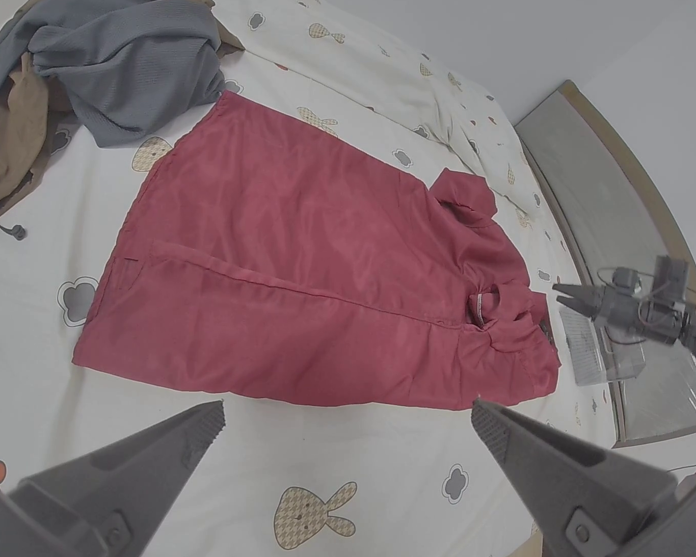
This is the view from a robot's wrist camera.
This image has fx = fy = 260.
Q: Who's closer to the camera, the spot at pixel <529, 105> or the spot at pixel <185, 130>?
A: spot at pixel <185, 130>
Q: What's the length of the vector from the spot at pixel <552, 166> to the spot at pixel <503, 239> in inches? No need to be exact. Just the number.
A: 37
Q: If I'm looking through this camera, how far away is the spot at pixel <316, 378> in inches? No need to be exact. Just the number.
A: 8
Q: The spot at pixel <373, 416> further away than the spot at pixel <552, 166>?
A: Nope
Q: Please estimate how far the spot at pixel <373, 416> lies from the spot at pixel <185, 130>. (in inches) No need to be exact. Just the number.
A: 16
